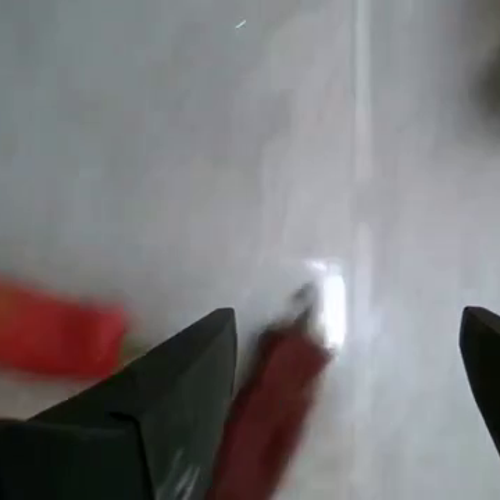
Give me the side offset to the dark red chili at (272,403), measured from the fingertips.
1.0 in to the left
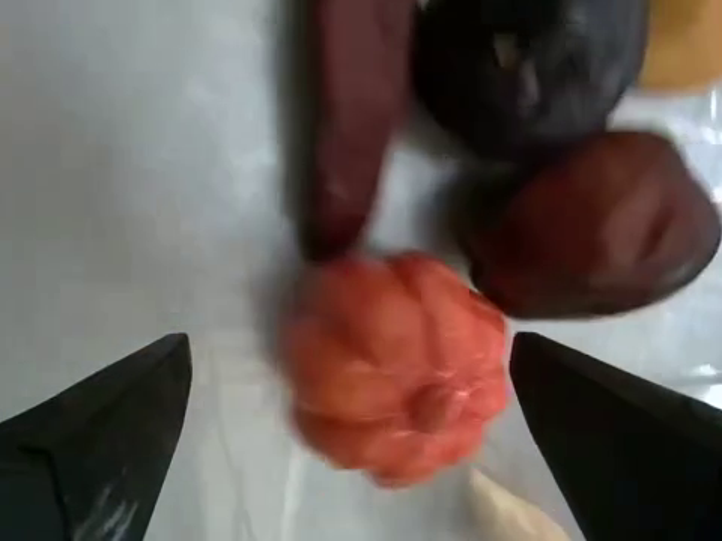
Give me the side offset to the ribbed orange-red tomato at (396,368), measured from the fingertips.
0.6 in to the right
